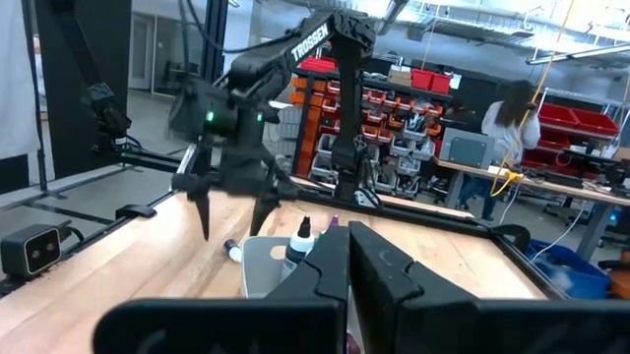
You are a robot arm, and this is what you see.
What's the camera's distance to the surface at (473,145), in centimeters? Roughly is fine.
207 centimeters

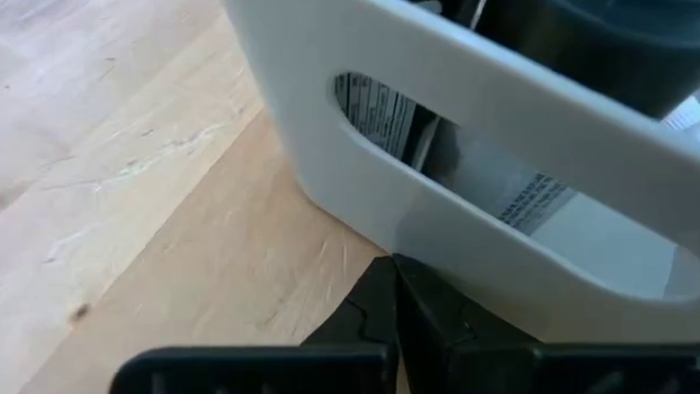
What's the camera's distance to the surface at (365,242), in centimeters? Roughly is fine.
12 centimeters

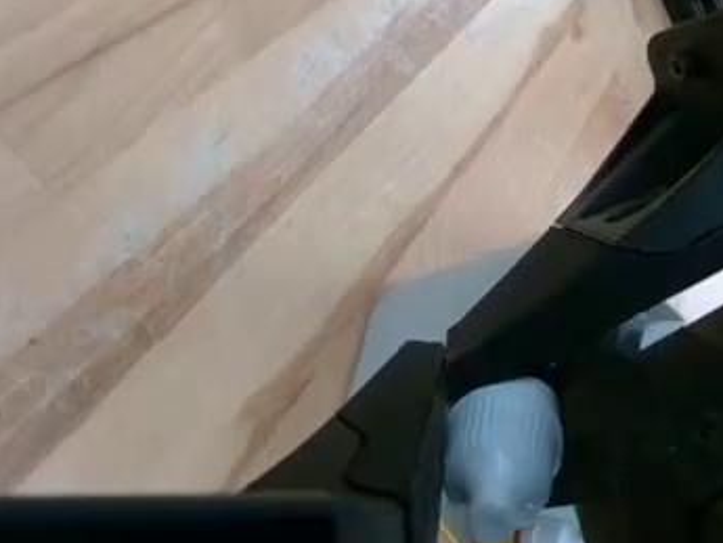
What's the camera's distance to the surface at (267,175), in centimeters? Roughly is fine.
23 centimeters

